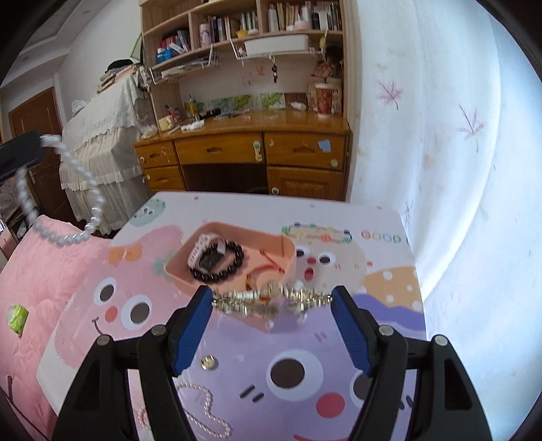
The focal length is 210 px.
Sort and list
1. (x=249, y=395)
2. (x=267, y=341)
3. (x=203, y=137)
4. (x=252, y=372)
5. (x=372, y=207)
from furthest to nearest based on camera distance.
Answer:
(x=203, y=137)
(x=372, y=207)
(x=267, y=341)
(x=252, y=372)
(x=249, y=395)

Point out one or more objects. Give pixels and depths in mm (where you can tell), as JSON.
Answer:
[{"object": "small pearl bracelet", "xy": [209, 400]}, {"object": "red cord bracelet", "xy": [267, 268]}, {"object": "pink tray", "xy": [287, 251], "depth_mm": 321}, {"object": "gold ring", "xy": [206, 362]}, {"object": "cartoon-print table", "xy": [305, 356], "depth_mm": 219}, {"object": "white watch", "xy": [201, 248], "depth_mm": 295}]

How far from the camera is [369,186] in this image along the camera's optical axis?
462 mm

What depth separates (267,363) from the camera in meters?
0.215

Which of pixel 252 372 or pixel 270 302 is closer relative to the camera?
pixel 270 302

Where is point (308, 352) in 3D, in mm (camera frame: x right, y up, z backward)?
(44, -145, -222)

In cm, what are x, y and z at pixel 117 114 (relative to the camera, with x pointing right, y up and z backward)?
(-99.1, 76.3, -88.9)

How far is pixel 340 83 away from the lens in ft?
2.847

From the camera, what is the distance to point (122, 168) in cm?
103.1

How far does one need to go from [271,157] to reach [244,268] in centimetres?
65.0

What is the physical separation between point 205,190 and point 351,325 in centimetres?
128.8

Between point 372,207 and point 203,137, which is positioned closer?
point 372,207

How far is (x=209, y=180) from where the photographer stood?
49.40 inches

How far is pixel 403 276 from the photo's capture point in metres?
0.284

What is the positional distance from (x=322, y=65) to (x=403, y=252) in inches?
42.50

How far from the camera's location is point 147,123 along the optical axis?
3.484ft

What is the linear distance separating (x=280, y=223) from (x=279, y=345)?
239mm

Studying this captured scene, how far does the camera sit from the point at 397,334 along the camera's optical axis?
6.8cm
